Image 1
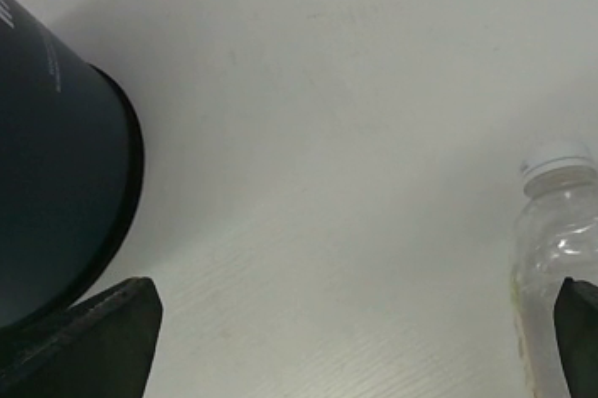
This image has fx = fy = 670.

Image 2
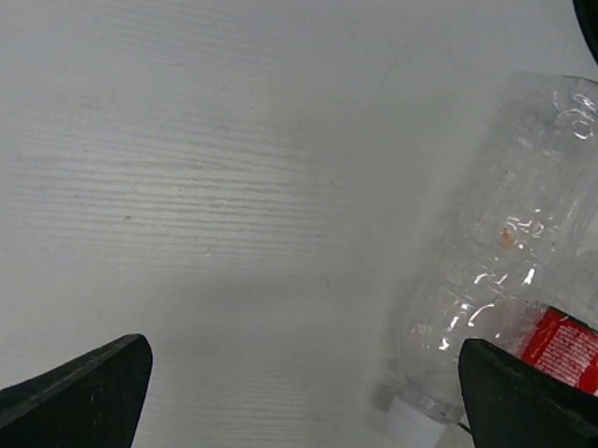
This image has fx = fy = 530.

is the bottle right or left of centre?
Right.

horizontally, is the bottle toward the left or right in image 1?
Right.

